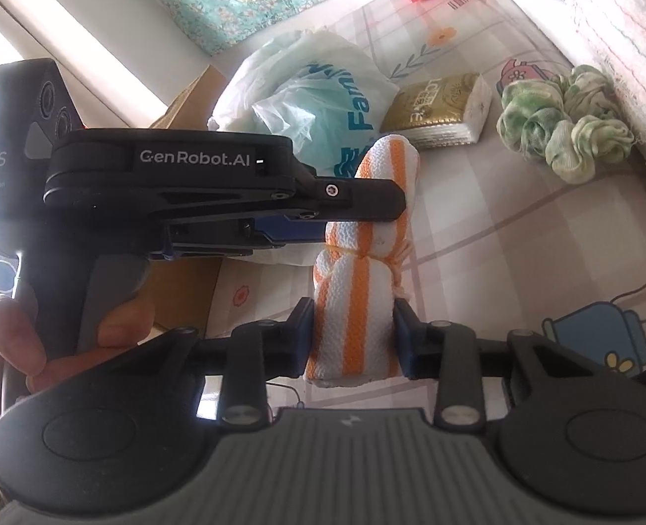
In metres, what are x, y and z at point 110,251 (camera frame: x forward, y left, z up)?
(0.130, 0.084, 0.002)

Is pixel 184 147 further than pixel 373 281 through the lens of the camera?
No

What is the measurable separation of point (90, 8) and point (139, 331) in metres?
2.085

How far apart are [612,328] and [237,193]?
0.160 meters

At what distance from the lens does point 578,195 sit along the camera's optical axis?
0.531ft

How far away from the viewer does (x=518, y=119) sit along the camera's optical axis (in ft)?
0.563

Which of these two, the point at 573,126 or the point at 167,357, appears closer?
the point at 167,357

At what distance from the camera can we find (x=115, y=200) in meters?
0.107

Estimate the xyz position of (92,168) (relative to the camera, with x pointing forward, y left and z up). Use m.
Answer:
(0.094, 0.070, 0.026)

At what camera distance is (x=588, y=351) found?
12.8 centimetres

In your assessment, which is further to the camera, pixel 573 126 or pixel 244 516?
pixel 573 126

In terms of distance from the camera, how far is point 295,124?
0.252 meters

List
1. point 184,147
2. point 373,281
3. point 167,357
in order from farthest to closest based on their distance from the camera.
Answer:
point 373,281 → point 184,147 → point 167,357

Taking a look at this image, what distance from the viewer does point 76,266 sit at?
0.120 meters

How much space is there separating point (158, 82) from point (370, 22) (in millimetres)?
1550

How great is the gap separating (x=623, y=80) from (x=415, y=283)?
173mm

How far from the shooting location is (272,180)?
4.44 inches

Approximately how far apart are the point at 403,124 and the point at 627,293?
18.5 cm

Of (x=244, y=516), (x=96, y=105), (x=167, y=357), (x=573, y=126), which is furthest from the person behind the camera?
(x=96, y=105)

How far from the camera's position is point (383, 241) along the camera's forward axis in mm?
156

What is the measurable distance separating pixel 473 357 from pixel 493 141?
0.190 m

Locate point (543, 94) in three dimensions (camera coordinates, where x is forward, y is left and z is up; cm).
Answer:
(15.7, -11.6, 8.6)

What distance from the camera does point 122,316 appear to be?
0.138 metres
